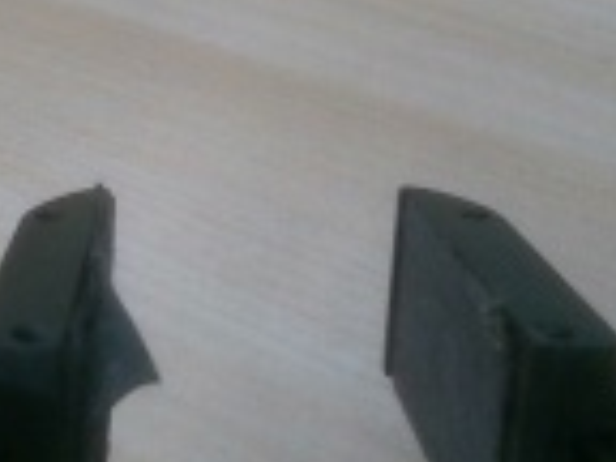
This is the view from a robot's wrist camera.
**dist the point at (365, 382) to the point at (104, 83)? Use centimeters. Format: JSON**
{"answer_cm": 8}

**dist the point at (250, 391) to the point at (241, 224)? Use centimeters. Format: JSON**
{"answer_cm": 3}

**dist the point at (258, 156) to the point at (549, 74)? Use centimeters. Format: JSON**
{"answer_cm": 5}

